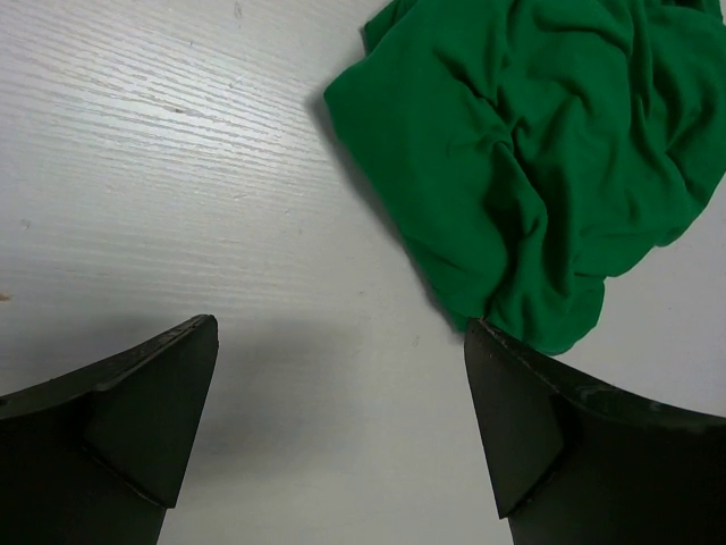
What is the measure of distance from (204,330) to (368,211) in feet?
0.395

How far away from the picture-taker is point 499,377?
0.112 m

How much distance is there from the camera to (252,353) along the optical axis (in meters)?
0.218

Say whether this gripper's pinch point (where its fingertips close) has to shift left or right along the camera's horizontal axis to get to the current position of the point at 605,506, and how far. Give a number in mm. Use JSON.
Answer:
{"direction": "right", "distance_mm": 43}

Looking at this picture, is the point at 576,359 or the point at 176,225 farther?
the point at 576,359

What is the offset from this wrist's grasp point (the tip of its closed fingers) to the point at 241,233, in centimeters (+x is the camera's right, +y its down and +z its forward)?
(-4.7, -3.7, 5.7)

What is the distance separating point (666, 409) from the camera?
7.5 centimetres

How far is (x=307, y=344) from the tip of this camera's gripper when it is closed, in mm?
86

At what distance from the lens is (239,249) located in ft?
0.682

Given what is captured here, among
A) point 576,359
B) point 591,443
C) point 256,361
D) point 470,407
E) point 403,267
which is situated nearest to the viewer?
point 591,443

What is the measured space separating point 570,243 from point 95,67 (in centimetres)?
23.6

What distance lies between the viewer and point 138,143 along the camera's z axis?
183 millimetres

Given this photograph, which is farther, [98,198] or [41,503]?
[98,198]

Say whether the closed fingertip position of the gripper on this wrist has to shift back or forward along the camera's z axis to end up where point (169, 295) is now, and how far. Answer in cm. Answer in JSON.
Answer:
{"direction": "forward", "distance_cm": 4.8}

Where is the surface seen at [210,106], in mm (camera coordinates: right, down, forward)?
(-63, -74, 192)

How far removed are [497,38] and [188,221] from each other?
6.82 inches

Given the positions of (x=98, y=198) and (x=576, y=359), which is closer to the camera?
(x=98, y=198)

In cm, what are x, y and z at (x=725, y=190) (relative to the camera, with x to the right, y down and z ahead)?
(32.7, -7.6, 38.8)

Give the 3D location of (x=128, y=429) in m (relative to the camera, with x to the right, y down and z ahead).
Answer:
(-0.048, 0.033, 0.094)

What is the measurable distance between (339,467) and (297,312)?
0.096 m

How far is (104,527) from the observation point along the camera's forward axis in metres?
0.087

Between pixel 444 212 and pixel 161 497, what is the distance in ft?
0.549

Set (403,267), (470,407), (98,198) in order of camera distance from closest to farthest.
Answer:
(98,198) < (403,267) < (470,407)

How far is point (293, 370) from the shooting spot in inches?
9.04

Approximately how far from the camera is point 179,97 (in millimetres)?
187

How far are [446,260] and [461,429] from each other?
4.83 inches

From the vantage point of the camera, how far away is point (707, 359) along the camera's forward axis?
42.1 cm
